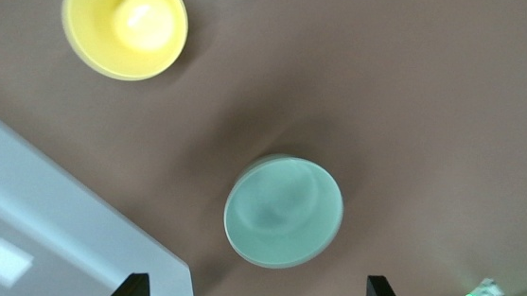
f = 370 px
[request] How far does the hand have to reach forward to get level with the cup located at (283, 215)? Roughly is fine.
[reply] 0.25 m.
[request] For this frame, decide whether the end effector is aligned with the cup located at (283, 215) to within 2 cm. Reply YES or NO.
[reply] NO.
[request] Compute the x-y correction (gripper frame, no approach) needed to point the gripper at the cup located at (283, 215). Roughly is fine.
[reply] 0.01 m to the right and 0.04 m down.
